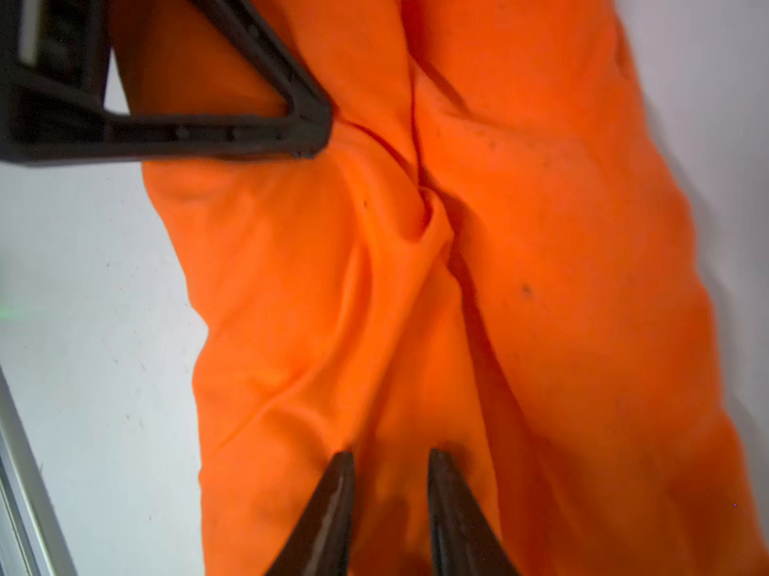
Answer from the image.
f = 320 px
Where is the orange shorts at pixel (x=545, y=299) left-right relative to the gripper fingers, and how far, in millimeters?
49 right
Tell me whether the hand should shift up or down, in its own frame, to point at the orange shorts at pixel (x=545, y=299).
up
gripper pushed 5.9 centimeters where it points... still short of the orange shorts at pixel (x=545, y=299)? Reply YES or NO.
NO
